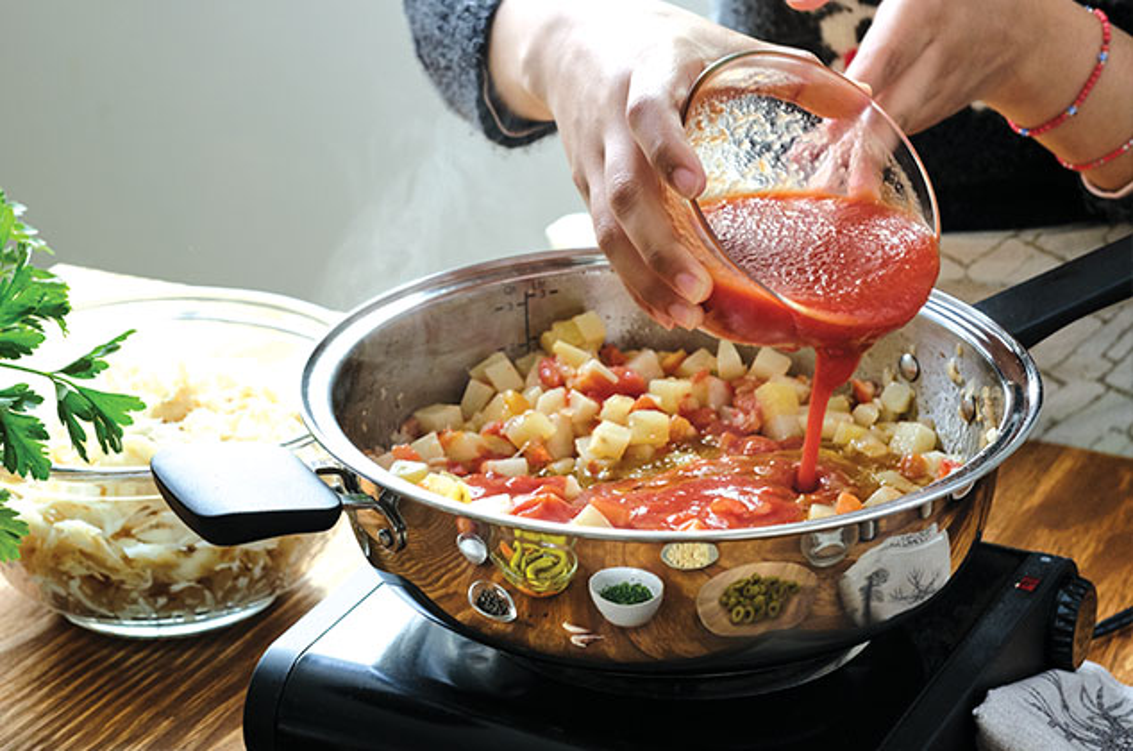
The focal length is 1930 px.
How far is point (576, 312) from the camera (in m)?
0.915
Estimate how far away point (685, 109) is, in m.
0.699
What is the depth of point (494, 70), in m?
0.978
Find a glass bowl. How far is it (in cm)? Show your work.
Position in the image: (783, 192)
Opposite edges: (776, 52), (812, 342)
Apparent size = √((812 - 776)² + (342 - 52)²) = 292 px
Real size ≈ 11.0 cm
Depth = focal length · real size / apparent size = 1930 · 11.0 / 292 = 72.7 cm
